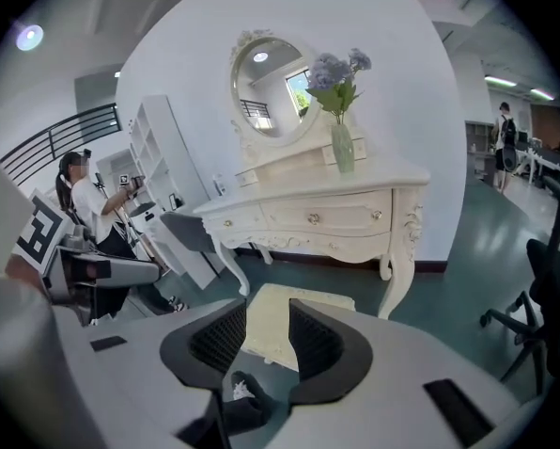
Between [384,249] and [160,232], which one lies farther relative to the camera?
[160,232]

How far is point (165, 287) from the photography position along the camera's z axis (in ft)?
4.682

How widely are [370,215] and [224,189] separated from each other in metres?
0.666

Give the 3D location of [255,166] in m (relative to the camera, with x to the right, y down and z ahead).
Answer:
(-0.137, -0.329, 0.758)

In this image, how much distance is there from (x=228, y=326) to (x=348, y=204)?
0.335m

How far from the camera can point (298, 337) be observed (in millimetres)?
90

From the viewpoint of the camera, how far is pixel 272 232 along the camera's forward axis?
0.536 metres

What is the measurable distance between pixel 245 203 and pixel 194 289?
1325 millimetres

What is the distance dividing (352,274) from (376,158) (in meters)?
0.755

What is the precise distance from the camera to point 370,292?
0.749 meters

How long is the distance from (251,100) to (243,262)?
1.370m

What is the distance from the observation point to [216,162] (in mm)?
1020

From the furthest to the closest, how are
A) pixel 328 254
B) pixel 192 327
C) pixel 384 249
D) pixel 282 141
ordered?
pixel 282 141
pixel 328 254
pixel 384 249
pixel 192 327

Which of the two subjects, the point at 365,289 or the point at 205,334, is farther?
the point at 365,289

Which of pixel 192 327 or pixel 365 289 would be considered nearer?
pixel 192 327

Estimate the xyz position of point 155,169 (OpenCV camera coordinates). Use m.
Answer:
(-1.334, -0.607, 1.162)

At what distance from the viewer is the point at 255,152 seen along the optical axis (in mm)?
804

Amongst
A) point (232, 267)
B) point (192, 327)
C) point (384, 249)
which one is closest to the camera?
point (192, 327)

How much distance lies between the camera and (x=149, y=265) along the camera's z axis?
131 millimetres

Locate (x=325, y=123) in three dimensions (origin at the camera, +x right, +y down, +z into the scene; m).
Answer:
(0.217, -0.466, 0.572)

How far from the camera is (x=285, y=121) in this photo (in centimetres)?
67.0

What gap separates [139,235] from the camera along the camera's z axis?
5.320ft

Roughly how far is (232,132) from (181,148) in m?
0.678
